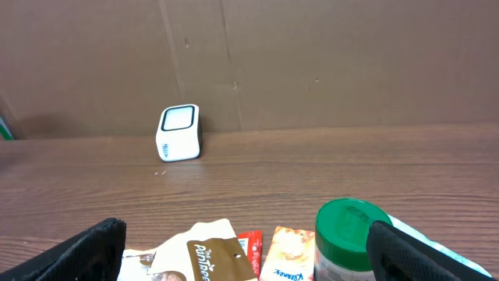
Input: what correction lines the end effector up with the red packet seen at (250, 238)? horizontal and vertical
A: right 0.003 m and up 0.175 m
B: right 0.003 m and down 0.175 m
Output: B
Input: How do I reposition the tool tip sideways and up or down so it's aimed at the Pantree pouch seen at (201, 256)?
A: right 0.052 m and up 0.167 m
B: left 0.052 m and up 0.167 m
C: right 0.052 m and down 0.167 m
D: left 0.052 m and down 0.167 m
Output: D
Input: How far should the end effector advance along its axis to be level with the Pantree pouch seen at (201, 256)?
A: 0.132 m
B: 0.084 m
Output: A
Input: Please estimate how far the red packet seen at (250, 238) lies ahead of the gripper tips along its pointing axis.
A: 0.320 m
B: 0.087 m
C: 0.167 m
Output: C
